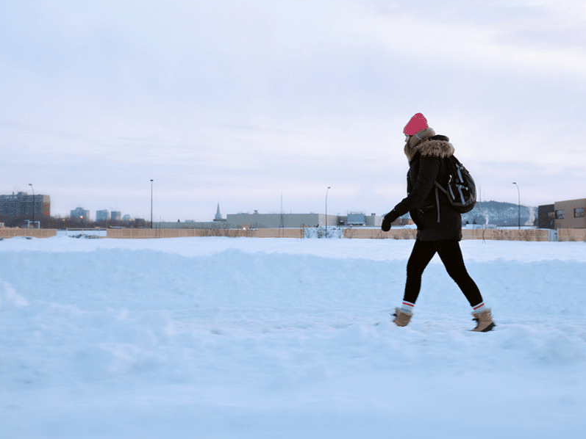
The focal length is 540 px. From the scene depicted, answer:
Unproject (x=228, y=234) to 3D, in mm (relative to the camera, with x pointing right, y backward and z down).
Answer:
(-5966, -50812, 1392)

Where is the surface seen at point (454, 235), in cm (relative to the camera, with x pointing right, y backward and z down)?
(155, -510, 15)

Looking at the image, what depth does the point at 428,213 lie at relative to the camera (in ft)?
17.0

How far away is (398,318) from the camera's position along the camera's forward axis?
17.2ft

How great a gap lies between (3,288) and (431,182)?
196 inches

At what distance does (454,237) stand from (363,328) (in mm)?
1301

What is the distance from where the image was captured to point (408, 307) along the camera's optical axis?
5262mm

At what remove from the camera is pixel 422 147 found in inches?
209

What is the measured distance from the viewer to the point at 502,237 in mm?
42324

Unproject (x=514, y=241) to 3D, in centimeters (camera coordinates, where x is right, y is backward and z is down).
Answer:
(1621, -3849, 160)

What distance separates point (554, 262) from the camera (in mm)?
10044

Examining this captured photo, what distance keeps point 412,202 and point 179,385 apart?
2.73 m

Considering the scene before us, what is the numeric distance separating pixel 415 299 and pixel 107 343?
9.29 feet

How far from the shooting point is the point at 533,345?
158 inches

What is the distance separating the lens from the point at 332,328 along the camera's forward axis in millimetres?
5398

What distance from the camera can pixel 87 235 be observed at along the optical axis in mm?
55299
